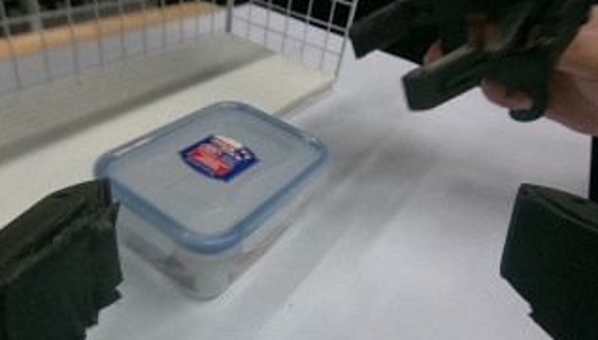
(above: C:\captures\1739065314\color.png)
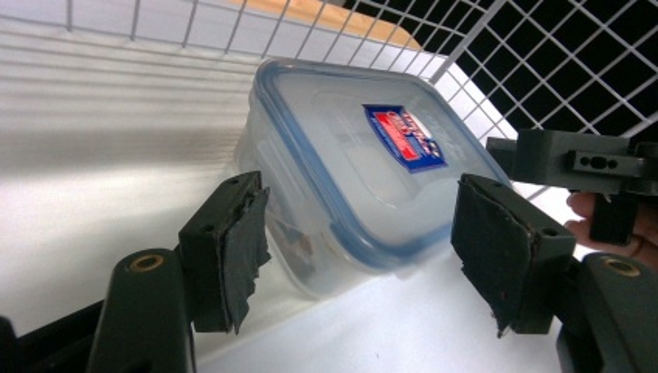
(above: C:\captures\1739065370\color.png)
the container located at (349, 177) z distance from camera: 11.7cm
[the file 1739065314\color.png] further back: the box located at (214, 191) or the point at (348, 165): the point at (348, 165)
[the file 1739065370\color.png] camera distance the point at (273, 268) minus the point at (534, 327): 7.3cm
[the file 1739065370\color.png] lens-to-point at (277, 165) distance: 11.8cm
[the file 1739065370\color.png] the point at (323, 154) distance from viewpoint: 11.8cm
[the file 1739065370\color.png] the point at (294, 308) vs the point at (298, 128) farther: the point at (294, 308)
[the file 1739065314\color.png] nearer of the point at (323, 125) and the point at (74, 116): the point at (74, 116)
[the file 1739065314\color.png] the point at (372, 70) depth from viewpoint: 52.6cm
